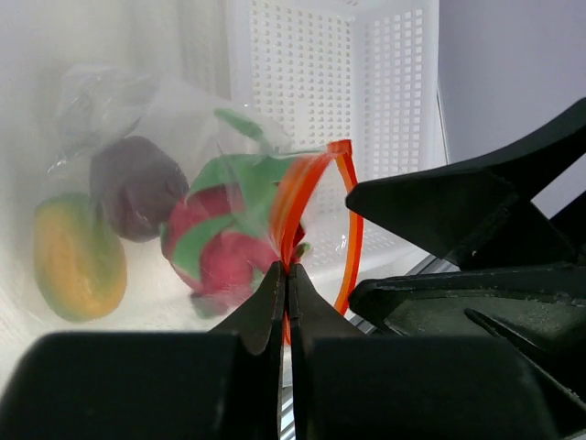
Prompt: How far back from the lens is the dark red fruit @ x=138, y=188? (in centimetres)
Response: 34.7 centimetres

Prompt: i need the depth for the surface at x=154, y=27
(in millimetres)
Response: 338 millimetres

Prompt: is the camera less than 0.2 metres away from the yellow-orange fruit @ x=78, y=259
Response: No

